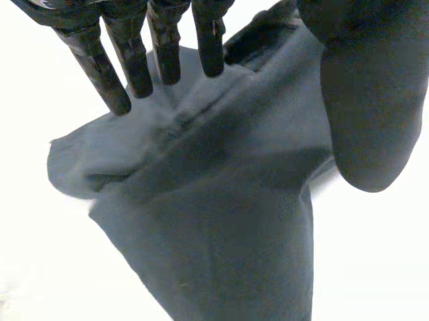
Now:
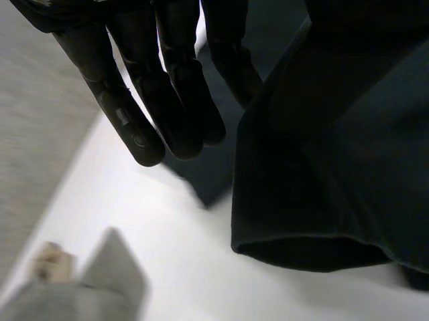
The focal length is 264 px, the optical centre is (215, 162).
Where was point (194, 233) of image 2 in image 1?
[127, 288]
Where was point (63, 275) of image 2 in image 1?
out of view
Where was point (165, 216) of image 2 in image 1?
[99, 255]
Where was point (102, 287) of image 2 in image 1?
out of view
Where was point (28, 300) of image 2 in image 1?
out of view
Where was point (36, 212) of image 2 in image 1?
out of view
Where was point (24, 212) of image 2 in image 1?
out of view
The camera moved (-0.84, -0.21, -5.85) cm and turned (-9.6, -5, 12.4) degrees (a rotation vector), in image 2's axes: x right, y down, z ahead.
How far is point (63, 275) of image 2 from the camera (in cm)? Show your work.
In image 1: out of view, so can't triangulate
Depth by eye ≈ 39.4 cm
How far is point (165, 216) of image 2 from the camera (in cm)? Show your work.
In image 1: (99, 255)
Lens distortion: small
With the camera's turn undone = (99, 255) rotated by (9.6, 5, -12.4) degrees = (146, 224)
Parallax in x = 146 - 165 = -19 px
Pixels from centre = 146 - 215 = -69 px
Depth = (focal length * move right - pixels from centre * move ahead) / parallax = (264 * (-0.84) - (-69) * (-5.85)) / (-19) = (-221.76 - 403.65) / (-19) = -625.41 / (-19) = 32.9 cm
